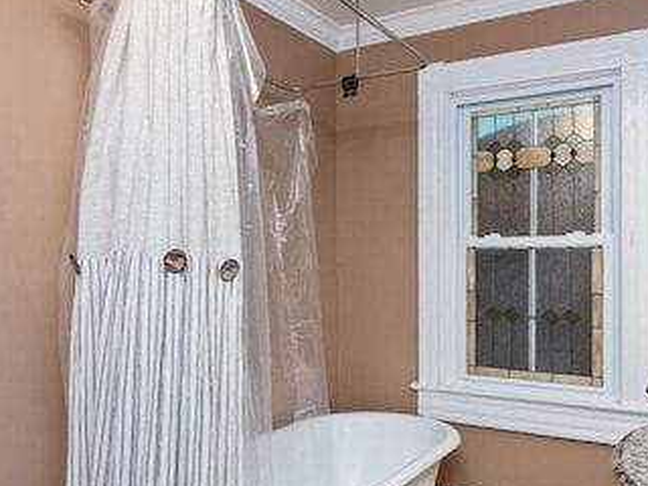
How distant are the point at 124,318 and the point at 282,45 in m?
1.74

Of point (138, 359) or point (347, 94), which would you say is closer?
point (138, 359)

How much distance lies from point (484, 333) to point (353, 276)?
728mm

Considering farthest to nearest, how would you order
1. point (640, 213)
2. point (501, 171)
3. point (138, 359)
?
1. point (501, 171)
2. point (640, 213)
3. point (138, 359)

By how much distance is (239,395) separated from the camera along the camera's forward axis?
1.36 metres

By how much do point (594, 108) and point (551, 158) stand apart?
0.87ft

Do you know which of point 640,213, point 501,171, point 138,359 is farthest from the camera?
point 501,171

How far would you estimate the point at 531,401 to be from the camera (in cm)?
249

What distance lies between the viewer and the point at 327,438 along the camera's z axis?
1864 mm

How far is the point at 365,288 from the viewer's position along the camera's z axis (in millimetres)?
2959

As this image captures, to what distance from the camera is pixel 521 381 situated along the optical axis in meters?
2.60

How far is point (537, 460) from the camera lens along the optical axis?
2.47 m

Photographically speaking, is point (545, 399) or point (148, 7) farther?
point (545, 399)

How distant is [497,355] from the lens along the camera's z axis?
8.79 feet

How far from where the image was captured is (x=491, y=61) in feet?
8.73

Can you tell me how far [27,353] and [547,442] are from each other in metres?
2.09

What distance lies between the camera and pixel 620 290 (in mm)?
2351

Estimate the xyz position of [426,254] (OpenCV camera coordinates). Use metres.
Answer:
(0.50, 0.06, 2.77)

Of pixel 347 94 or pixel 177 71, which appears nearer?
pixel 177 71

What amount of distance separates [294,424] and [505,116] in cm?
176

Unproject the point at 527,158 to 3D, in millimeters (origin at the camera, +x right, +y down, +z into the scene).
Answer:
(939, -379, 2646)

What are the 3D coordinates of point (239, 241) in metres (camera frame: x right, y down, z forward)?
(-0.20, 0.00, 1.39)

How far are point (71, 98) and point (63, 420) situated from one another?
976 millimetres
